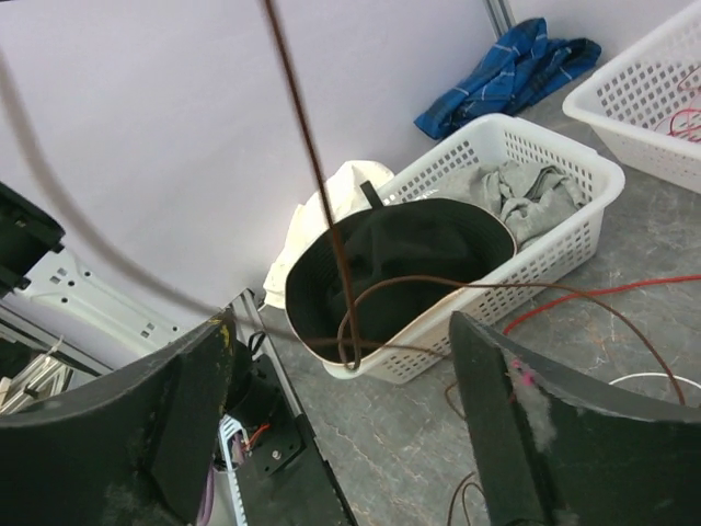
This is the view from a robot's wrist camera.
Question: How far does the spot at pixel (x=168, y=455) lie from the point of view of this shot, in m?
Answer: The spot at pixel (x=168, y=455) sits 0.093m from the camera.

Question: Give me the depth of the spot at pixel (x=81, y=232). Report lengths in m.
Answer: In this image, the depth of the spot at pixel (x=81, y=232) is roughly 0.709m.

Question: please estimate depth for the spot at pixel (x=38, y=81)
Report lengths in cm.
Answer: In this image, the depth of the spot at pixel (x=38, y=81) is roughly 60.4cm.

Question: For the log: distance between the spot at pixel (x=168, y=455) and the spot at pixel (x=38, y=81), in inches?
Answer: Measured in 3D, the distance from the spot at pixel (x=168, y=455) to the spot at pixel (x=38, y=81) is 28.2in.

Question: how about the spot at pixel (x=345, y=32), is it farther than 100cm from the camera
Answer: No

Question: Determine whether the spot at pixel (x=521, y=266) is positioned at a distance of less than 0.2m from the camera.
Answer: No

